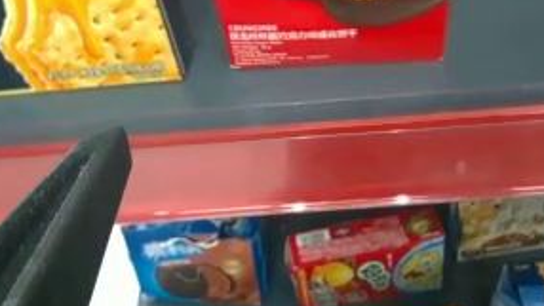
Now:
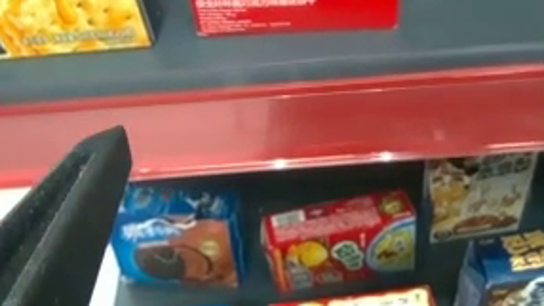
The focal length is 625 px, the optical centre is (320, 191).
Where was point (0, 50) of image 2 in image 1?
[24, 84]
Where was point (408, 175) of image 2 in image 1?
hidden
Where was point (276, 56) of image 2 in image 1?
[315, 92]
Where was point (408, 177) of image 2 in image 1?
hidden
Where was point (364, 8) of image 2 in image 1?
[408, 41]
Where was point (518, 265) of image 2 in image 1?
out of view
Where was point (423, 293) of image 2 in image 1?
out of view
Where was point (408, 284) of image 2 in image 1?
out of view
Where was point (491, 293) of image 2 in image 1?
out of view
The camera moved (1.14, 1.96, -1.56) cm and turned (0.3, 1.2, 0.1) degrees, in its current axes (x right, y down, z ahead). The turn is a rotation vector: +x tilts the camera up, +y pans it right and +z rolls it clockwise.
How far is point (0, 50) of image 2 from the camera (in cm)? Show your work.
Match in image 1: (24, 84)
Lens distortion: small
With the camera's turn undone = (24, 84) rotated by (-0.3, -1.2, -0.1) degrees = (8, 87)
Parallax in y = 87 − 50 = 37 px
Pixels from centre = 87 − 191 = -104 px
Depth = (focal length × move down − pixels from centre × move ahead) ÷ parallax = (625 × 1.96 − (-104) × (-1.56)) ÷ 37 = (1225 − 162.24) ÷ 37 = 1062.76 ÷ 37 = 28.7 cm
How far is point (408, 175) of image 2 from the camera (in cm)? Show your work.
Match in image 1: hidden, so can't triangulate
Depth by eye ≈ 61.0 cm
